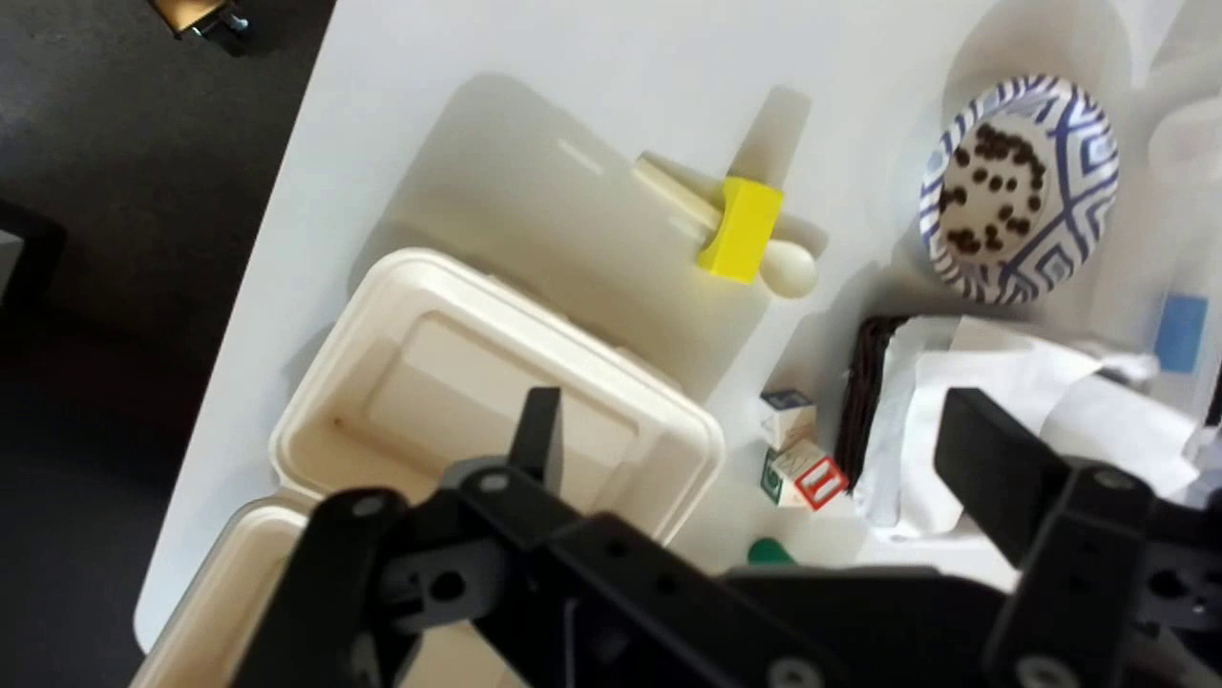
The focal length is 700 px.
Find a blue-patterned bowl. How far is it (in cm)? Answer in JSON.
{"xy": [1079, 182], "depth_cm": 49.0}
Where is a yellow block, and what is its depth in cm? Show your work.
Pixel: (743, 230)
Edges: (723, 276), (756, 183)
Apparent size = sqrt((756 - 723)^2 + (276 - 183)^2) = 99 px
Real size ≈ 5.9 cm
Depth = focal length * real size / apparent size = 700 * 5.9 / 99 = 41.7 cm
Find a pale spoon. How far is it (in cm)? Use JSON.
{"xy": [788, 269], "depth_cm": 46.8}
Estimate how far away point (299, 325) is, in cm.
40.8
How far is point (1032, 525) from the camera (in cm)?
12.6
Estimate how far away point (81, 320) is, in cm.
102.5
